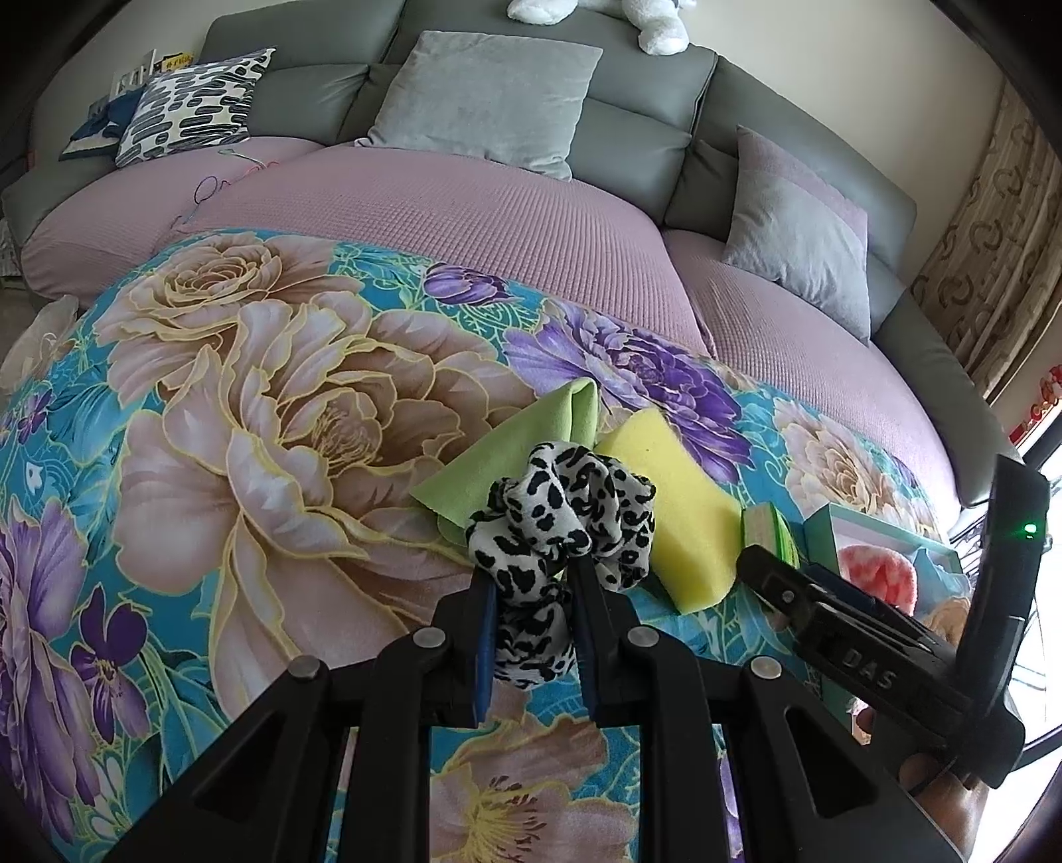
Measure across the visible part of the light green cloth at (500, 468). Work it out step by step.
Real size ≈ 8.9 cm
Edge pixels: (439, 516), (597, 393)
Size in pixels = √((597 - 439)² + (516 - 393)²) = 200 px
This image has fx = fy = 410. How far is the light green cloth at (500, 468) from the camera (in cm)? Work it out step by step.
Distance from the camera = focal length × real size / size in pixels = 410 × 8.9 / 200 = 18.2 cm
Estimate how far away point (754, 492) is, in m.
0.264
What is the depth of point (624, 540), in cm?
12.1
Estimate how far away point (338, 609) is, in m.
0.152
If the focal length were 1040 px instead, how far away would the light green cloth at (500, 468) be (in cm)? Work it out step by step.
Distance from the camera = focal length × real size / size in pixels = 1040 × 8.9 / 200 = 46.3 cm
